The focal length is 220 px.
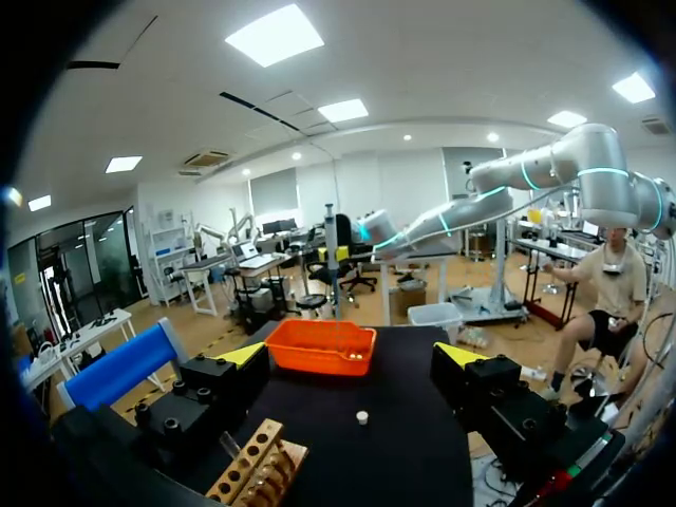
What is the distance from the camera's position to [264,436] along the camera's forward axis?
0.275 meters

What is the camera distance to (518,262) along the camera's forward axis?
11.363ft

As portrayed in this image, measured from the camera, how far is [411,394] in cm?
43.7

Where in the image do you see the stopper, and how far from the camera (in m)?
[362, 418], 0.366 m

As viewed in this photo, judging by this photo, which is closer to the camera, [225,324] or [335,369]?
[335,369]

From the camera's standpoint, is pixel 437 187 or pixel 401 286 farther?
pixel 437 187

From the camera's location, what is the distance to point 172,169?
3.064 meters

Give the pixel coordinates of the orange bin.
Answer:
(320, 346)

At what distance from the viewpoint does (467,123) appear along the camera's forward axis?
2.775 meters

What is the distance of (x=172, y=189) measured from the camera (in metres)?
3.658

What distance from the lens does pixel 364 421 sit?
0.367 meters

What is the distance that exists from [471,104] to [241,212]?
6.072 meters

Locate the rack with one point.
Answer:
[260,465]

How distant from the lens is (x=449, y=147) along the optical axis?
4426 mm

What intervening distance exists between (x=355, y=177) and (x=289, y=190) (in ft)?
5.879

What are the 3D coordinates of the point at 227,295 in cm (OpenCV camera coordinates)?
(-214.7, 55.0, 354.6)

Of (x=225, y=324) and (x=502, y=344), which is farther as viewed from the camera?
(x=225, y=324)

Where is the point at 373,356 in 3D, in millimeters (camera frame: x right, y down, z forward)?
(71, 264, 601)

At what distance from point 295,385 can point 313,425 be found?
0.477 ft

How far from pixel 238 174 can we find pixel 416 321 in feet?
17.143
